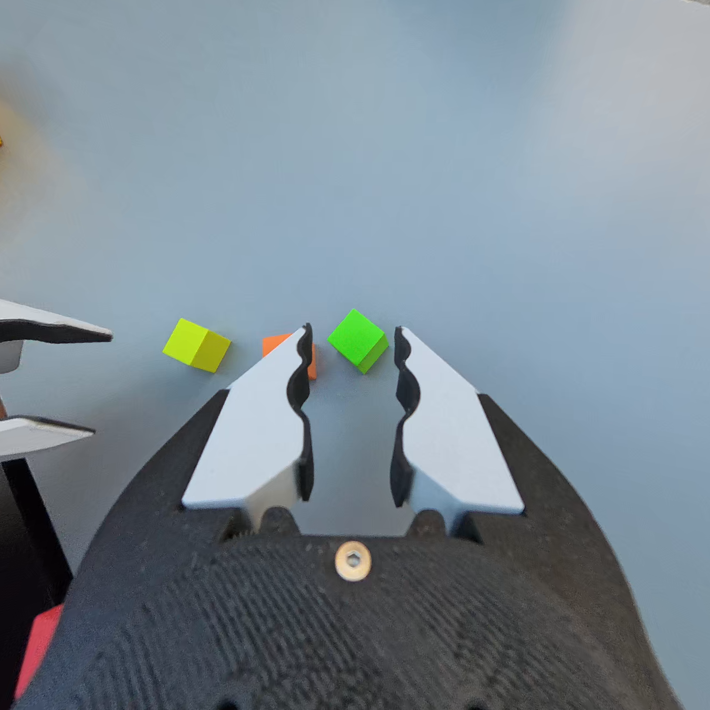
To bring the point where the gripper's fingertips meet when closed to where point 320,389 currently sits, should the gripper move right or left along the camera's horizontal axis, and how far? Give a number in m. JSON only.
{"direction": "left", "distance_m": 0.023}

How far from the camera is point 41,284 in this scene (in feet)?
0.906

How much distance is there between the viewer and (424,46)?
9.98 inches

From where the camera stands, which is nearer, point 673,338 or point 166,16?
point 673,338

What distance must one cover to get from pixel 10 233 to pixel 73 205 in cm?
7.8

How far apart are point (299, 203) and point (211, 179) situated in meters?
0.094

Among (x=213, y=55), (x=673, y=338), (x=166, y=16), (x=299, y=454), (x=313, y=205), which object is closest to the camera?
(x=299, y=454)

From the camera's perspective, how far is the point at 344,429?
0.186m

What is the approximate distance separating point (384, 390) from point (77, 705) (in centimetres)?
16.1

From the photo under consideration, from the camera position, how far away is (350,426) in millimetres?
186

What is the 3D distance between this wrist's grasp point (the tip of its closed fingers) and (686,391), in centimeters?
17.5

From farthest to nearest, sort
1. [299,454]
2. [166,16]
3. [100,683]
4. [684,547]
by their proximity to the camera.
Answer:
[166,16]
[684,547]
[299,454]
[100,683]

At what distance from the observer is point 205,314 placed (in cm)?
23.0

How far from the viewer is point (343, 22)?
28.2cm

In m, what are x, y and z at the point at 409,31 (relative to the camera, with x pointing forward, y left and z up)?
(0.261, -0.048, 0.284)

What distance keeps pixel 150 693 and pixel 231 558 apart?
0.016m

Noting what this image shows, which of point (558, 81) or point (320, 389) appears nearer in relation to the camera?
point (320, 389)

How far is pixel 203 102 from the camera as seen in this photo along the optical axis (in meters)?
0.295

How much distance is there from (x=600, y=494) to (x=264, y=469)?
0.566 ft

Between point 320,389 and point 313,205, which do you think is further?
point 313,205

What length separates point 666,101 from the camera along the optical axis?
19.6 centimetres

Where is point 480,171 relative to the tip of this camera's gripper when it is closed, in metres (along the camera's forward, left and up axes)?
(0.060, -0.089, 0.116)

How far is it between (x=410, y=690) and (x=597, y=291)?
209mm

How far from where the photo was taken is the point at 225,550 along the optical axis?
0.167 feet

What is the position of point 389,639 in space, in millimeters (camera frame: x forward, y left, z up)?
(42, -5, -40)

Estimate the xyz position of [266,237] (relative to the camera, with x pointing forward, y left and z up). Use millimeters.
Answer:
(237, 70, 93)

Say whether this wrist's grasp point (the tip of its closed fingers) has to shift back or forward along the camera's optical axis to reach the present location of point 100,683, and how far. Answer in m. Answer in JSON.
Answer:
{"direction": "back", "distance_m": 0.115}
